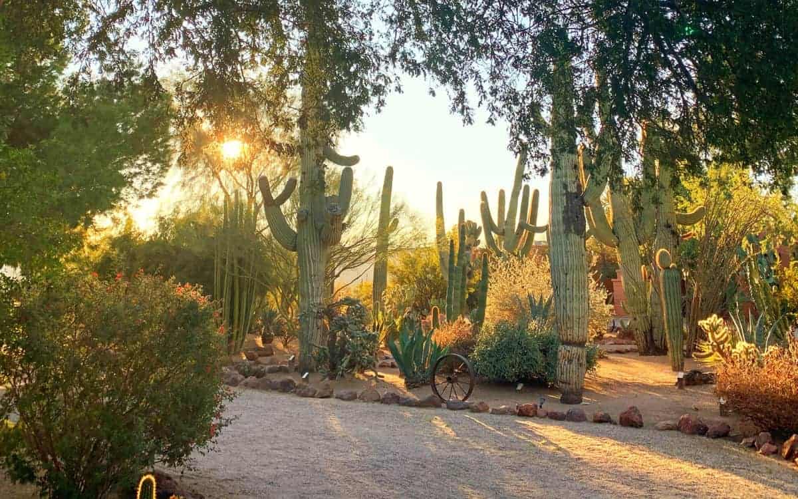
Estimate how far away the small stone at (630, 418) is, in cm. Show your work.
Edge pixels: (618, 420), (643, 420)
Real span ≈ 30.5 cm
Span in pixels = 643 − 618 = 25 px
Focal length ≈ 760 px
Depth = focal length × real span ÷ span in pixels = 760 × 30.5 ÷ 25 = 927.2 cm
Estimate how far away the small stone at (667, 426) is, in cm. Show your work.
Edge pixels: (654, 425), (677, 425)
Real span ≈ 26.9 cm
Span in pixels = 677 − 654 = 23 px
Depth = focal length × real span ÷ span in pixels = 760 × 26.9 ÷ 23 = 888.9 cm
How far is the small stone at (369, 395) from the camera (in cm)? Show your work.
Edge pixels: (358, 395), (381, 396)
Real span ≈ 32.0 cm
Span in pixels = √((381 − 358)² + (396 − 395)²) = 23 px
Depth = focal length × real span ÷ span in pixels = 760 × 32.0 ÷ 23 = 1057.4 cm
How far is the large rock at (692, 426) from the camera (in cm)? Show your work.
Edge pixels: (678, 420), (707, 431)
Real span ≈ 34.6 cm
Span in pixels = √((707 − 678)² + (431 − 420)²) = 31 px
Depth = focal length × real span ÷ span in pixels = 760 × 34.6 ÷ 31 = 848.3 cm
